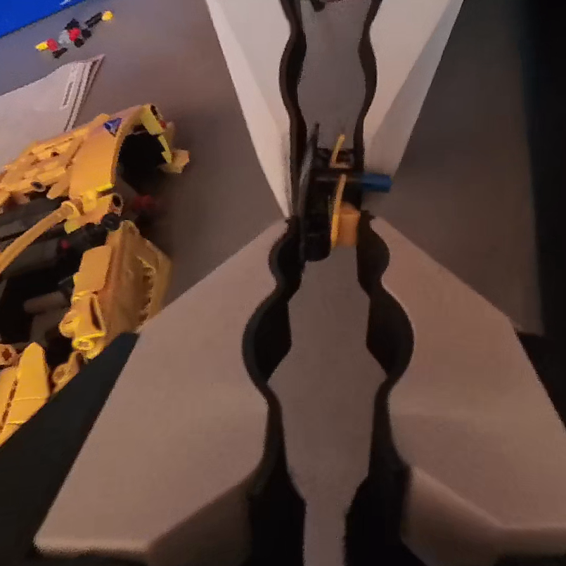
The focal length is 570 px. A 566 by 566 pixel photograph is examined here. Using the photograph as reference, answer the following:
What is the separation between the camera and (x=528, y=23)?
22.8cm

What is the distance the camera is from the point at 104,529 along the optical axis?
6.8 centimetres

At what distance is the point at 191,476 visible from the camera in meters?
0.073

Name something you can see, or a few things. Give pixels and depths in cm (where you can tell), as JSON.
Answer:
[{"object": "short stub", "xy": [330, 196], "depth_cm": 14.1}, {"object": "bench", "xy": [451, 69]}]

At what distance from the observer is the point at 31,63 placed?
0.507 metres

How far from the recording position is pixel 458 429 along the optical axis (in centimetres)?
7.6

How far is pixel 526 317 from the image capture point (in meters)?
0.179

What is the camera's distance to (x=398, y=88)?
0.146m

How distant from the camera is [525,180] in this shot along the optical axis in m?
0.206

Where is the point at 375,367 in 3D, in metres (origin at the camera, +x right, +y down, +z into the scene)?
(0.034, 0.030, 0.198)
